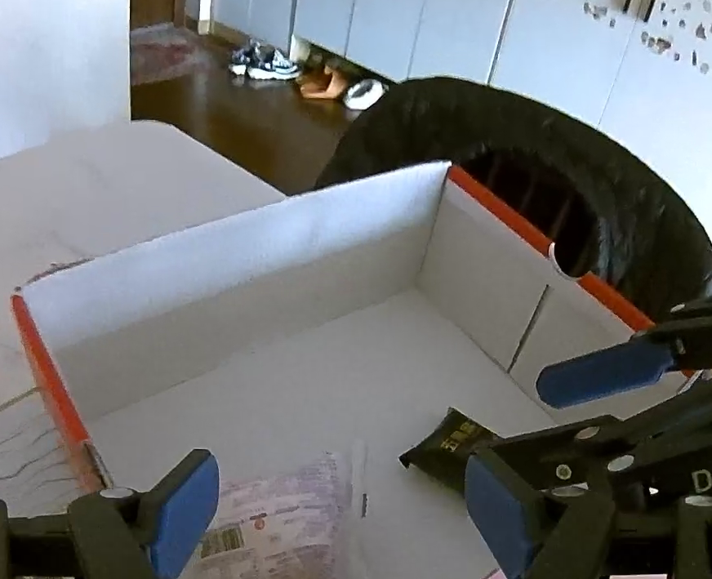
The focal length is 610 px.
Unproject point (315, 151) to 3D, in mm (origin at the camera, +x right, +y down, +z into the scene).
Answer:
(-145, -499, 2173)

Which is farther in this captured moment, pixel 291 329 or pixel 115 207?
pixel 115 207

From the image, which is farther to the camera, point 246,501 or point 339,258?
point 339,258

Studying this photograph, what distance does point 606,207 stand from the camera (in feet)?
2.00

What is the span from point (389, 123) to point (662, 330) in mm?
589

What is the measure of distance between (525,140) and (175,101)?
1968 millimetres

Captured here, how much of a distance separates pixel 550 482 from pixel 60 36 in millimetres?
1264

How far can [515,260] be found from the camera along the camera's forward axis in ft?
1.21

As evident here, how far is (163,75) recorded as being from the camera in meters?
2.48

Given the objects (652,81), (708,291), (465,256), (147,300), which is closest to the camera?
(147,300)

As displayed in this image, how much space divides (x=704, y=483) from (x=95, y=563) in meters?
0.13

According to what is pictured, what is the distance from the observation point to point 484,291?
1.317 feet

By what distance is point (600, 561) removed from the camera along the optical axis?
0.246 feet

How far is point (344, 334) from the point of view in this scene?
0.41 meters

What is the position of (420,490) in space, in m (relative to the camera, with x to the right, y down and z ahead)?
(0.037, 0.111, 0.327)

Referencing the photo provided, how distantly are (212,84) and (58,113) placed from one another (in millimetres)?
1390

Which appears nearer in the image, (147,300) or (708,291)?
(147,300)

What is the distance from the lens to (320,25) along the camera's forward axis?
241.7 cm

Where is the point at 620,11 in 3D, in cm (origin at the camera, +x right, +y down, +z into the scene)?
(78.8, -83.4, 156.4)

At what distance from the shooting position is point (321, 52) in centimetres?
255.8

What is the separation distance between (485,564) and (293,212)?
0.714ft

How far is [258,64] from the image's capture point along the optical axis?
8.247ft

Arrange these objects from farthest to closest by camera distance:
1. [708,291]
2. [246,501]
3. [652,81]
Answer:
[652,81] → [708,291] → [246,501]
